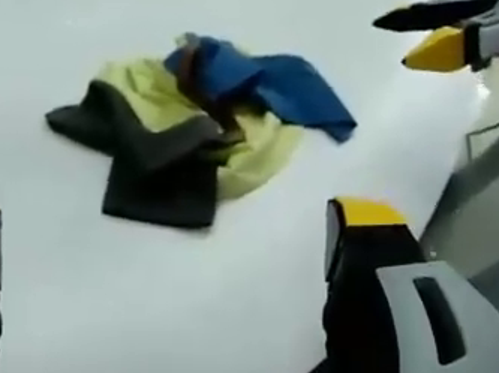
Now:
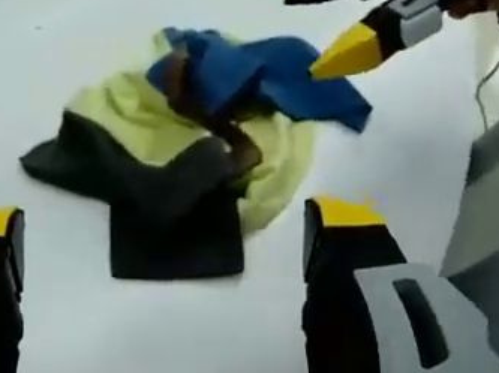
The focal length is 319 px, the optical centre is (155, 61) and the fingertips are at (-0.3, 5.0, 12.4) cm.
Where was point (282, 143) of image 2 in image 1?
[266, 132]
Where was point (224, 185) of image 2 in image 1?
[208, 150]
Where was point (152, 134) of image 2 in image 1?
[158, 110]
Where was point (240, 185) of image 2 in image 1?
[222, 155]
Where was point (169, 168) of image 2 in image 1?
[167, 133]
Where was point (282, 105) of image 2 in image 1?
[274, 108]
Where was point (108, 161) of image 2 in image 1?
[119, 119]
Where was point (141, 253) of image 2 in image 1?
[130, 198]
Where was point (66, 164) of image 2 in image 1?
[85, 123]
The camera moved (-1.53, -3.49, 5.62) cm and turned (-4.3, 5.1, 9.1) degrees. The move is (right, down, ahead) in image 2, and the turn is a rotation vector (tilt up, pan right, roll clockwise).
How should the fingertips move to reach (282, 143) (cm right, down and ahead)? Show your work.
Same point in image 1: (266, 132)
Lens distortion: large, but it mostly cancels out here
Without the rotation = (266, 132) rotated by (4.3, -5.1, -9.1) degrees = (242, 90)
Parallax in y = 90 - 143 = -53 px
Pixels from centre = 90 - 61 = 29 px
Depth = (focal length * move down - pixels from centre * move ahead) / parallax = (319 * (-3.49) - 29 * 5.62) / (-53) = (-1113.31 - 162.98) / (-53) = -1276.29 / (-53) = 24.1 cm
Right of the camera ≈ 10.4 cm
Down from the camera ≈ 6.7 cm
From the fingertips = (right, down, depth) - fingertips = (10.4, 6.7, 24.1) - (-0.3, 5.0, 12.4) = (10.7, 1.7, 11.7) cm
Would the fingertips close on that exact spot? no
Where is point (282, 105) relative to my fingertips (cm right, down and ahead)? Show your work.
Same point in image 1: (274, 108)
Lens distortion: small
Without the rotation = (274, 108) rotated by (4.3, -5.1, -9.1) degrees = (246, 66)
Parallax in y = 66 - 105 = -39 px
Pixels from centre = 66 - 61 = 5 px
Depth = (focal length * move down - pixels from centre * move ahead) / parallax = (319 * (-3.49) - 5 * 5.62) / (-39) = (-1113.31 - 28.1) / (-39) = -1141.41 / (-39) = 29.3 cm
Right of the camera ≈ 12.4 cm
Down from the camera ≈ 4.3 cm
From the fingertips = (right, down, depth) - fingertips = (12.4, 4.3, 29.3) - (-0.3, 5.0, 12.4) = (12.7, -0.7, 16.9) cm
Would the fingertips close on that exact spot? no
